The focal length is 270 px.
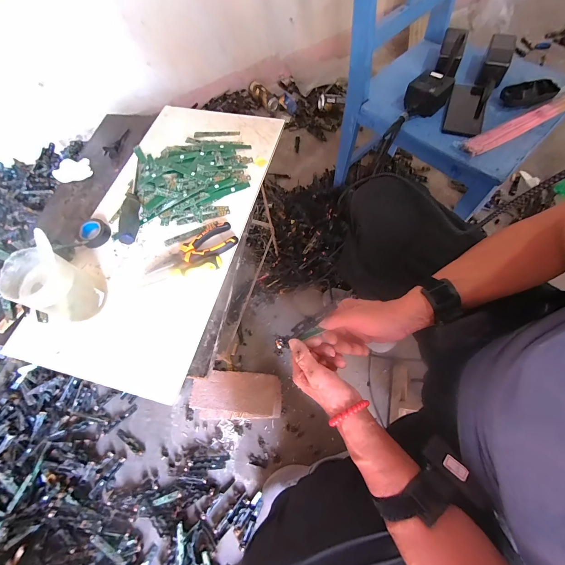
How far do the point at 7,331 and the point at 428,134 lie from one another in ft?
2.735

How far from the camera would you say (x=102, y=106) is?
1.109 m

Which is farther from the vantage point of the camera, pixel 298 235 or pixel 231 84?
pixel 231 84

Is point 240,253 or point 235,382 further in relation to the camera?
point 235,382

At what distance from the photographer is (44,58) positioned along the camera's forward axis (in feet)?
3.114

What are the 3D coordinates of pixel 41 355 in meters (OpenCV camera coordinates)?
(-0.354, 0.108, 0.417)

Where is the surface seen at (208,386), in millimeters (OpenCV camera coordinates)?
(-191, 272, 718)

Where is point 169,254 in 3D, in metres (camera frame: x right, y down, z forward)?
(-0.192, -0.048, 0.479)

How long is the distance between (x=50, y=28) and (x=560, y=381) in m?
1.478

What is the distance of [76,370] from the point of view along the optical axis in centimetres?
40.2

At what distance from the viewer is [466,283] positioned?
326 millimetres

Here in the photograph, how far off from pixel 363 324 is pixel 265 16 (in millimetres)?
1275

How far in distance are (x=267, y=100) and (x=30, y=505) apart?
4.894 ft

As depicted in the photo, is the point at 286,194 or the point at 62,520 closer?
the point at 62,520

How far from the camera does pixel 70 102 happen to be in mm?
1064

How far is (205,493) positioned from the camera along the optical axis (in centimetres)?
68.5

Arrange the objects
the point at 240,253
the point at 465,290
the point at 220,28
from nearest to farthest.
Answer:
the point at 465,290
the point at 240,253
the point at 220,28

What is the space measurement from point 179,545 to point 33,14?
1.515 meters

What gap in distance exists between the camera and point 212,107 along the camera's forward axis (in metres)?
1.213

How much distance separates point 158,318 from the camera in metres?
0.435

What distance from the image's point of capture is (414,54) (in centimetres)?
66.2

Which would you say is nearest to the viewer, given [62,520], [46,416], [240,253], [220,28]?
[240,253]

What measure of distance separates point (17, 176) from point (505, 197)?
177.6cm
